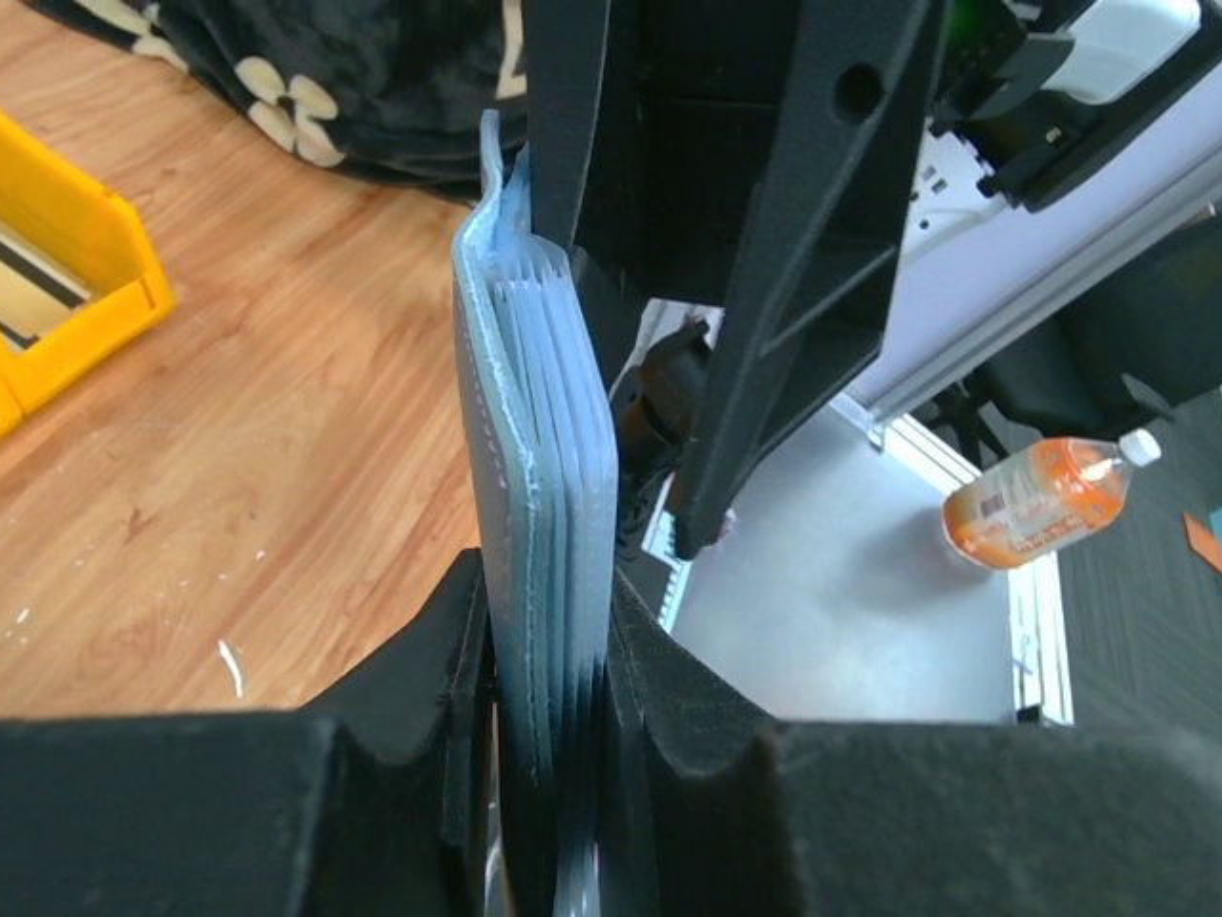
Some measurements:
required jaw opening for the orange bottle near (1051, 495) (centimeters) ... 10.2
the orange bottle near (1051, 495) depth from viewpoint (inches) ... 31.1
